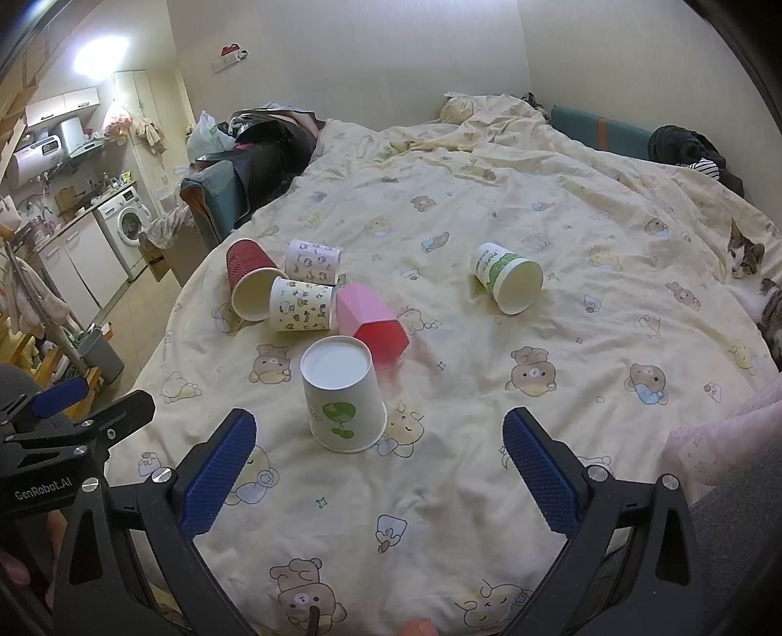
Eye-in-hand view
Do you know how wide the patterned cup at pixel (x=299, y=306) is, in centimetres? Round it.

7 cm

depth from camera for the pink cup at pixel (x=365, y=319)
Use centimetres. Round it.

29 cm

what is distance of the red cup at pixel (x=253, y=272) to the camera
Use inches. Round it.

14 in

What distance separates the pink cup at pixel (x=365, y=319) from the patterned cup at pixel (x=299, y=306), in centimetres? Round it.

10 cm

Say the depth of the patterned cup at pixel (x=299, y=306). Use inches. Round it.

13 in

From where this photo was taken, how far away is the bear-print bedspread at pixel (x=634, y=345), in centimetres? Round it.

25 cm

